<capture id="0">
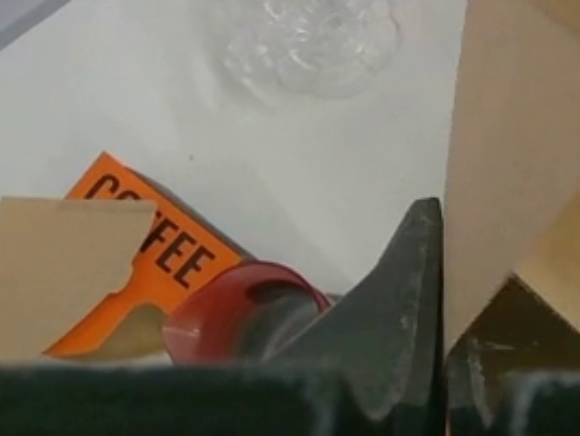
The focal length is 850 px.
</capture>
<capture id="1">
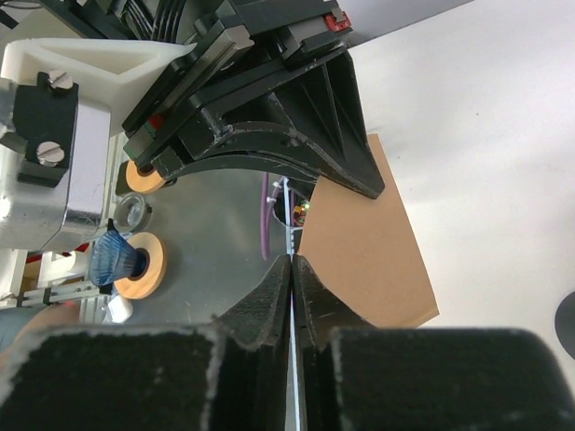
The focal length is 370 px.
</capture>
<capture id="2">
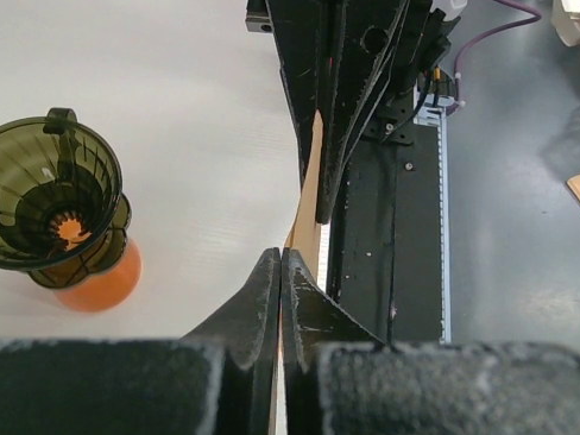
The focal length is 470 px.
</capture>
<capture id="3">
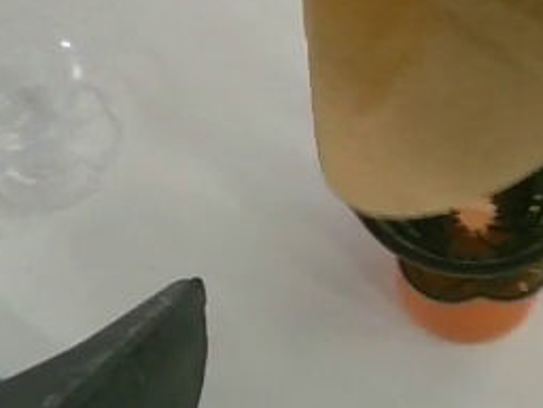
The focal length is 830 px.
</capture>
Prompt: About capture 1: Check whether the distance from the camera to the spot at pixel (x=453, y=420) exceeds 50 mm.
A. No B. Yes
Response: A

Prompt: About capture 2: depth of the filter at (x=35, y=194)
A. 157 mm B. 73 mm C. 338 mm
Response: C

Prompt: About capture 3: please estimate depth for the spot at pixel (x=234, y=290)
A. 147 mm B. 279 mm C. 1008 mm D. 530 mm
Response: D

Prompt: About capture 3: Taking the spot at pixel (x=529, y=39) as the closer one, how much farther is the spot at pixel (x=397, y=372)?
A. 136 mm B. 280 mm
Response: B

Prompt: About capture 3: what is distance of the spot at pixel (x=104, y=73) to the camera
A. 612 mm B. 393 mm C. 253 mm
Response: A

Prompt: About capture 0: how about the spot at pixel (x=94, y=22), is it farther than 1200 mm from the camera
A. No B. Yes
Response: A

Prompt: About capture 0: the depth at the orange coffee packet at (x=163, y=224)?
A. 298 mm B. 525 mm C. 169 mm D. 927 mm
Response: B

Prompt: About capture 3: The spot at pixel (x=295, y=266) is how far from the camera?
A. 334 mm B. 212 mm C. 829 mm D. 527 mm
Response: D

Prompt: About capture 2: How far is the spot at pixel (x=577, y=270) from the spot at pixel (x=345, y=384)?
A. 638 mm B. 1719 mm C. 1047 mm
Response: A

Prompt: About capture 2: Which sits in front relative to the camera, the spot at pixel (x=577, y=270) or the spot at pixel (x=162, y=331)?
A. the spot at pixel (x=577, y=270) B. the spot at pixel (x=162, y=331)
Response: B

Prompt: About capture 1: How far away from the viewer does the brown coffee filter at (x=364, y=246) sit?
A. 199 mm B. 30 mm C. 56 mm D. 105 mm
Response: A

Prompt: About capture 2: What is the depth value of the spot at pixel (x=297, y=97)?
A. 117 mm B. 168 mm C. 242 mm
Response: B

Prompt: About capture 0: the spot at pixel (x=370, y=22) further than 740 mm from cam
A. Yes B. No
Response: B

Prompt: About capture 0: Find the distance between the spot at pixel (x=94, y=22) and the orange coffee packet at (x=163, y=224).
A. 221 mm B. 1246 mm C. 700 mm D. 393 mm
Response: A

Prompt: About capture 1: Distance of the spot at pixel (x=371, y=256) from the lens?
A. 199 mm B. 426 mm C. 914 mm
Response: A

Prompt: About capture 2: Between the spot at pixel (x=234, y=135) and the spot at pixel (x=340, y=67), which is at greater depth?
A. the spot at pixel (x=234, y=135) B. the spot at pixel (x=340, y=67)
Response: A

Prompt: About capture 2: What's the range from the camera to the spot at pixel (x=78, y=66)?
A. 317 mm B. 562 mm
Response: B

